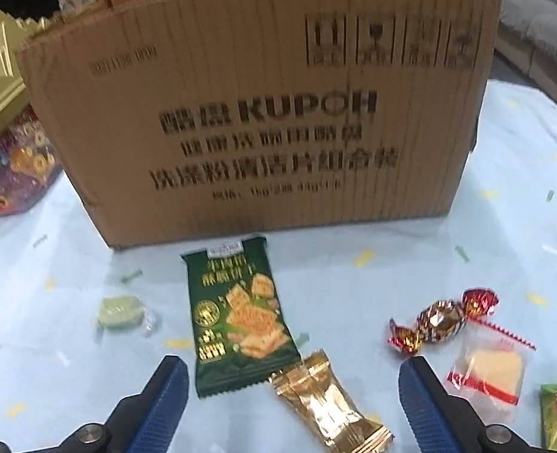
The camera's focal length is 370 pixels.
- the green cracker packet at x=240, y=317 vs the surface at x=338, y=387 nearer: the surface at x=338, y=387
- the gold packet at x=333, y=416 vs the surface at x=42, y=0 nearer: the gold packet at x=333, y=416
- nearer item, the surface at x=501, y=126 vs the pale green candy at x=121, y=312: the pale green candy at x=121, y=312
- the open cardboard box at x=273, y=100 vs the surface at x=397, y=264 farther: the surface at x=397, y=264
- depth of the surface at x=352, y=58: 0.148 m
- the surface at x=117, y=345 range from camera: 0.185 m
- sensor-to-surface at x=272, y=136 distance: 0.178 m
